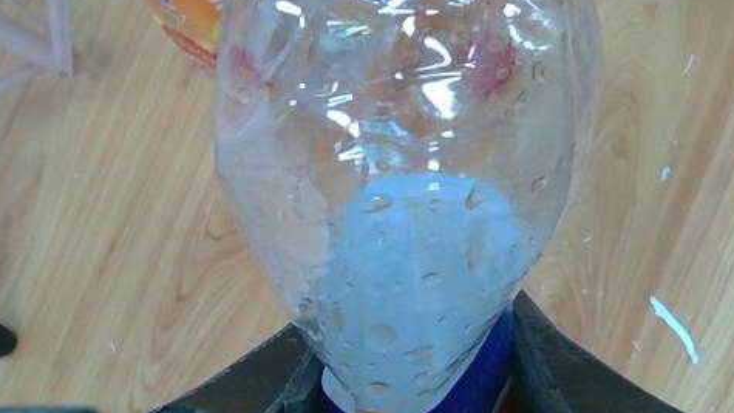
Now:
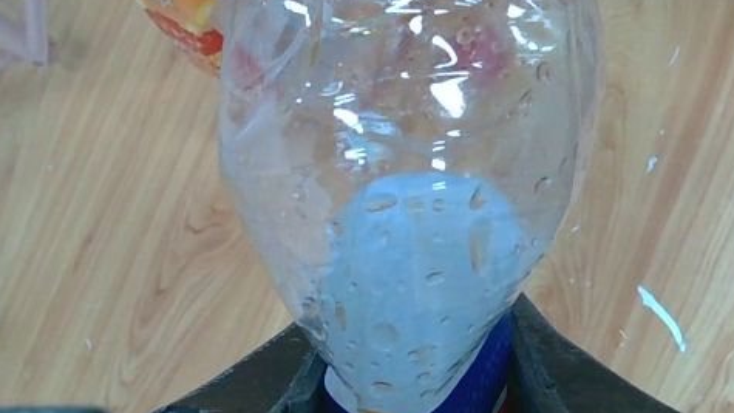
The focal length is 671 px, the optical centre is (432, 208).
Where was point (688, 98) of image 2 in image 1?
[702, 107]
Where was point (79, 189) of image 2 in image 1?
[103, 197]
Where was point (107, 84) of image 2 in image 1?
[129, 93]
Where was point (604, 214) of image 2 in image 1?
[617, 224]
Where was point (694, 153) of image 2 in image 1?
[708, 163]
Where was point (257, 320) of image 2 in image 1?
[275, 327]
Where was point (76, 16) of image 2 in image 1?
[99, 26]
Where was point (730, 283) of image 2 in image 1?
out of view
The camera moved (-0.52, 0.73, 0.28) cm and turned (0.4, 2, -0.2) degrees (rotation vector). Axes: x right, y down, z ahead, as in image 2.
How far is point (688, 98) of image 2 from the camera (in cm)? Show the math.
In image 1: (702, 107)
Lens distortion: small
With the camera's turn undone = (702, 107) rotated by (-0.4, -2, 0.2) degrees = (675, 114)
Parallax in y = 114 - 98 = 16 px
Pixels from centre = 114 - 208 = -94 px
Depth = (focal length * move down - pixels from centre * move ahead) / parallax = (671 * 0.73 - (-94) * 0.28) / 16 = (489.83 - (-26.32)) / 16 = 516.15 / 16 = 32.3 cm
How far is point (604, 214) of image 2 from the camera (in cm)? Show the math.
In image 1: (617, 224)
Lens distortion: small
With the camera's turn undone = (617, 224) rotated by (-0.4, -2, 0.2) degrees = (592, 229)
Parallax in y = 229 - 214 = 15 px
Pixels from centre = 229 - 208 = 21 px
Depth = (focal length * move down - pixels from centre * move ahead) / parallax = (671 * 0.73 - 21 * 0.28) / 15 = (489.83 - 5.88) / 15 = 483.95 / 15 = 32.3 cm
